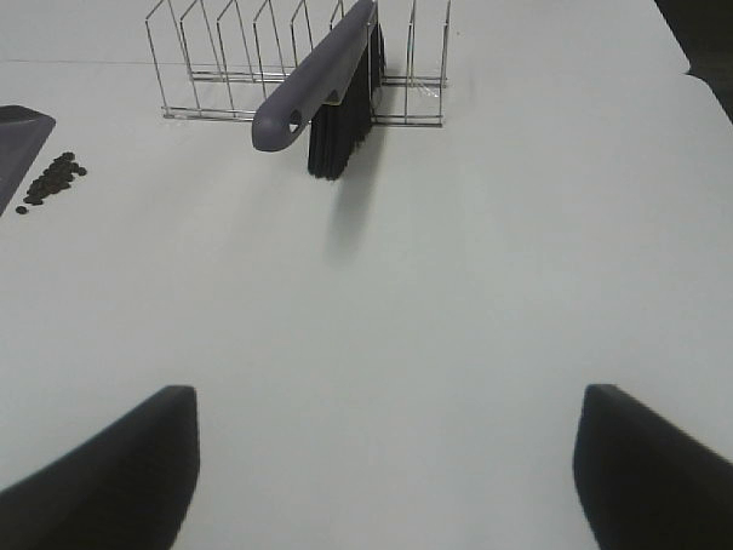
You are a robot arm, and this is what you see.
Relative to my gripper, is the brush located at (327,93) on the left or the right?
[A] right
[B] left
Answer:
B
What's the forward offset of the brush located at (327,93) from the fingertips along the tool axis?
[A] 0.407 metres
[B] 0.597 metres
Answer:
A
